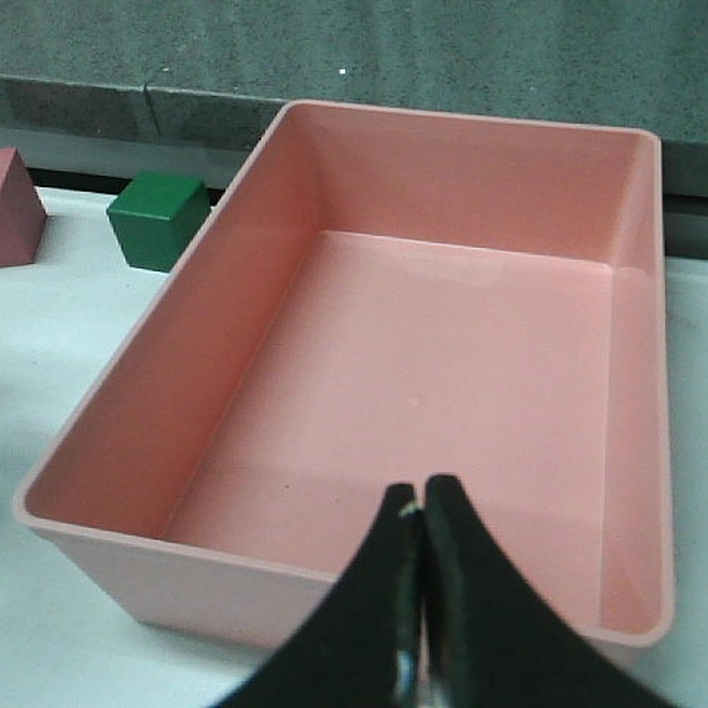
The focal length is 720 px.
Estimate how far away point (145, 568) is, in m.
0.279
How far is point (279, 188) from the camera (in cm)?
46.6
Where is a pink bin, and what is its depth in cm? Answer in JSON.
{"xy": [413, 295], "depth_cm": 49.3}
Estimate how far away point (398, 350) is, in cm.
45.8
